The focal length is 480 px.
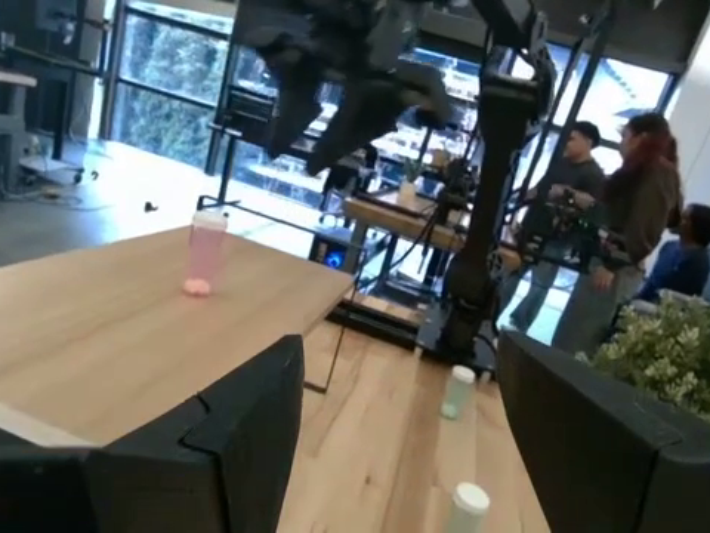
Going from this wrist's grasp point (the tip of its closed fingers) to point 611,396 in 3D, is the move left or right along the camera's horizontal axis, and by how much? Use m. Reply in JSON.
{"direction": "right", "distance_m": 0.029}

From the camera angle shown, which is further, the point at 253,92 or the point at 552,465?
the point at 253,92

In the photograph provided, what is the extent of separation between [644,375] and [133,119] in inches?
192.07

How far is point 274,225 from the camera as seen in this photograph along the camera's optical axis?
4.021m

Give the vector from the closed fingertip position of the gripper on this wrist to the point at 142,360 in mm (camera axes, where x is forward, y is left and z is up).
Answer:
(154, 128, -32)

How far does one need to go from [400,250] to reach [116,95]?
3.195m

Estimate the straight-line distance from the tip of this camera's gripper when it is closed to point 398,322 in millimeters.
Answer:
705

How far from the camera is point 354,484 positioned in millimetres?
434

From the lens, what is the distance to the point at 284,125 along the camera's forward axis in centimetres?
38.2

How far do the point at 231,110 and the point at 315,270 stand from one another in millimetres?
3893

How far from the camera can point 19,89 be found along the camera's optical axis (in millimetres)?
3055

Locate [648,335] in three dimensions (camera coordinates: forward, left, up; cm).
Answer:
(54.9, -34.0, -8.0)

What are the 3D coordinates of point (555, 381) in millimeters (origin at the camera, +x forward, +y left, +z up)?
(80, -34, -19)

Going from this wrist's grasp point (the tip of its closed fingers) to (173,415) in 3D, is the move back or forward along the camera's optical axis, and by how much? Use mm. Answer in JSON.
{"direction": "back", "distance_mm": 42}

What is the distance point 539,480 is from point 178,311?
289mm

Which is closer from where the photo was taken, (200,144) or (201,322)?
(201,322)

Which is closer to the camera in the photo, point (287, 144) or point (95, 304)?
point (95, 304)

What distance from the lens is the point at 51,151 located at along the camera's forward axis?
12.508 feet

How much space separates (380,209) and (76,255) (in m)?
1.749

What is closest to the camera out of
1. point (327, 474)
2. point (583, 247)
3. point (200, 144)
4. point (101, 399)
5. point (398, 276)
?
point (101, 399)

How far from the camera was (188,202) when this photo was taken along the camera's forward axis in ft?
13.994

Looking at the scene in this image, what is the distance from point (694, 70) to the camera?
13.176 ft

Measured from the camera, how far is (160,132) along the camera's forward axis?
4.472 m

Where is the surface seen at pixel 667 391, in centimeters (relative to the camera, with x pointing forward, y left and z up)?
(50.6, -33.5, -13.4)

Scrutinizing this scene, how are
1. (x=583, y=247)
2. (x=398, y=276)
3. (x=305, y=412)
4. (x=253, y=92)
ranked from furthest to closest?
(x=253, y=92)
(x=398, y=276)
(x=583, y=247)
(x=305, y=412)

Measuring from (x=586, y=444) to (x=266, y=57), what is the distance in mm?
385

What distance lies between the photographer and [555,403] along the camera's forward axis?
80 millimetres
